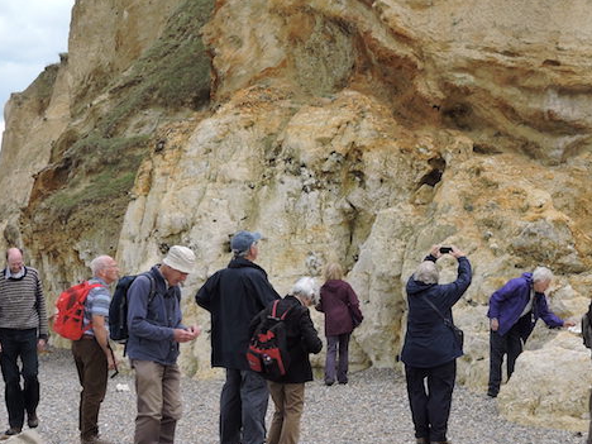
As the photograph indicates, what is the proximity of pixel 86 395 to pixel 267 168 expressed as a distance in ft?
26.3

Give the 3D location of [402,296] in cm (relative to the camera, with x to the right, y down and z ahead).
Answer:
(154, 107, 1605)

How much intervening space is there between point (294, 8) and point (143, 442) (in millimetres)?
12038

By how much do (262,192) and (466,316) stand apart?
489 centimetres

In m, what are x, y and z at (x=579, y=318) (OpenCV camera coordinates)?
(3.41, 1.16, 13.23)

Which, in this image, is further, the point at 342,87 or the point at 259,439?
the point at 342,87

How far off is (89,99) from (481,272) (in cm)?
2637

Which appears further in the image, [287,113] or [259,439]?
[287,113]

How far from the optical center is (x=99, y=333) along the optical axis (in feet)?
34.6

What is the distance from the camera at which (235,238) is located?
961 centimetres

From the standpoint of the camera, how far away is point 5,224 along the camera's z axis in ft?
123

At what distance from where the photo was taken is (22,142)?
167ft

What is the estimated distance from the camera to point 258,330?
9.01 m

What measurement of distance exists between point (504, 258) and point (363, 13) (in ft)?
18.1

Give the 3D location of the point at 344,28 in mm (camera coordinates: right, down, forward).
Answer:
(819, -3265, 18746)

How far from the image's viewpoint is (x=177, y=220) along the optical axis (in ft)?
59.6

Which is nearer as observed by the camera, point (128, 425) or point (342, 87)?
point (128, 425)

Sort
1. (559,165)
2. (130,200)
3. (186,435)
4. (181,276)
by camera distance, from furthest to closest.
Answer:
(130,200) > (559,165) > (186,435) > (181,276)

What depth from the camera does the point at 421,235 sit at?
15838mm

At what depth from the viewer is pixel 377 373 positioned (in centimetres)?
1579

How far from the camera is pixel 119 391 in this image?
607 inches

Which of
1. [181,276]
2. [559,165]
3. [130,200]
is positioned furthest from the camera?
[130,200]

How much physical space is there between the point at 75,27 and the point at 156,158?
24.5 meters
